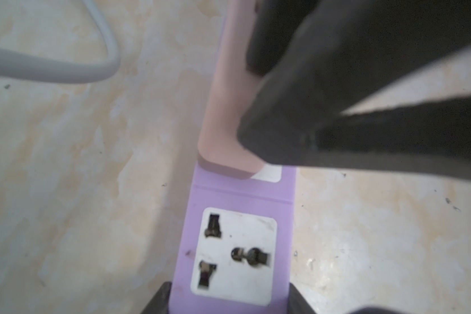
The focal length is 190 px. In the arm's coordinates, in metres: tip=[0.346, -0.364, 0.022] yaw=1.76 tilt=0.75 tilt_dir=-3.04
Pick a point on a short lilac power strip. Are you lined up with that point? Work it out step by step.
Short lilac power strip: at (242, 309)
Going straight down, the gripper lands at: (218, 280)
Gap right in the picture ≈ 0.006 m
Gap up in the picture ≈ -0.003 m
Picture right, in the arm's axes = (cos(yaw), sin(yaw)) = (cos(1.76), sin(1.76)) = (-0.188, 0.982)
Picture up, in the arm's axes = (-sin(yaw), cos(yaw)) = (-0.982, -0.188)
Move = gap right × picture right + gap up × picture up = 0.006 × (-0.188, 0.982) + (-0.003) × (-0.982, -0.188) = (0.002, 0.006) m
New position = tip + move = (0.346, -0.364) + (0.002, 0.006) = (0.348, -0.358) m
Distance to move = √(0.002² + 0.006²) = 0.006 m
Lined up (within 0.02 m)? 0.006 < 0.02, so yes
